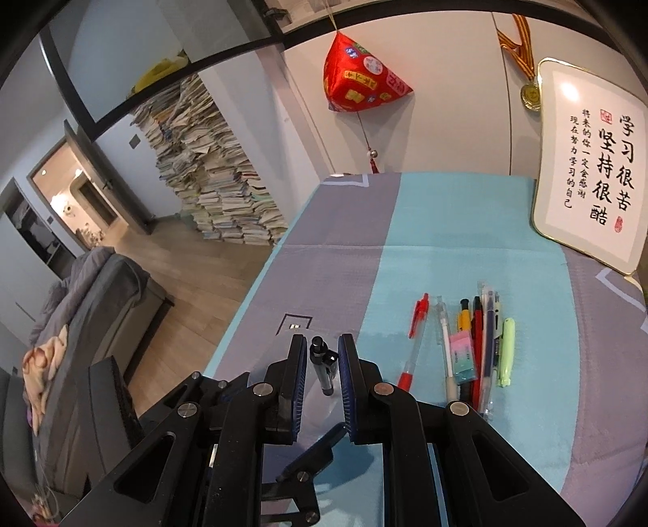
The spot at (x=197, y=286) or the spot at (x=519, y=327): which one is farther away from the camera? The spot at (x=197, y=286).
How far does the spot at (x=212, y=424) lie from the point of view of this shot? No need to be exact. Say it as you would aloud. Six centimetres.
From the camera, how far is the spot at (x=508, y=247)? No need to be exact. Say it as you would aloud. Twenty-four centimetres.
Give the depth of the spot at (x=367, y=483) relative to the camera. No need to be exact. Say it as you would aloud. Sixteen centimetres.
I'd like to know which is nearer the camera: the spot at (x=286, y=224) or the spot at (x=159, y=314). The spot at (x=286, y=224).
